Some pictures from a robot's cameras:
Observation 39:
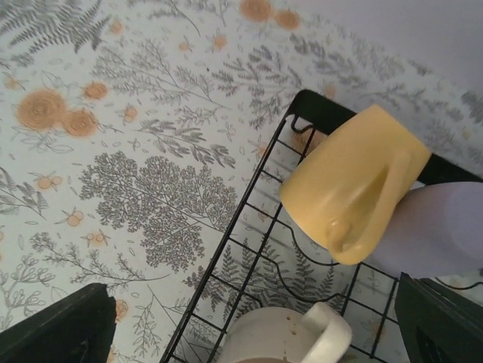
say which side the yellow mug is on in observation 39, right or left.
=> Right
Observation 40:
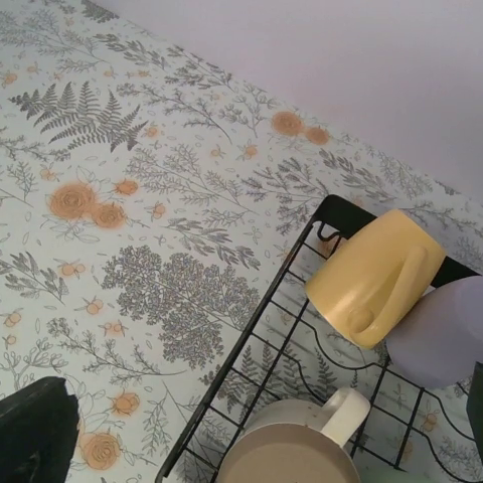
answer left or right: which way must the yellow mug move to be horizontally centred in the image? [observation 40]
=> Left
